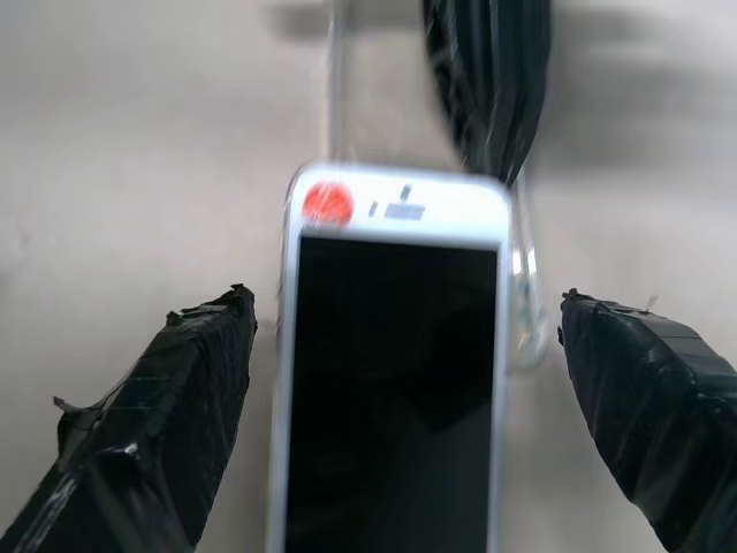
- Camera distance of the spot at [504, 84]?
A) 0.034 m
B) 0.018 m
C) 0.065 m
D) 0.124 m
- D
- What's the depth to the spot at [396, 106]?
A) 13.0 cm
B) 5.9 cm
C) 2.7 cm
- A
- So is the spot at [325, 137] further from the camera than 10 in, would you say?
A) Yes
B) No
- B
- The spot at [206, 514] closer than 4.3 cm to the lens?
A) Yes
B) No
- B
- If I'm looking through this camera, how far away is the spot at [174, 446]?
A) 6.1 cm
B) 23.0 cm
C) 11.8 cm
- A
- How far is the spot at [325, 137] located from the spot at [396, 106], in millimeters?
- 23 mm
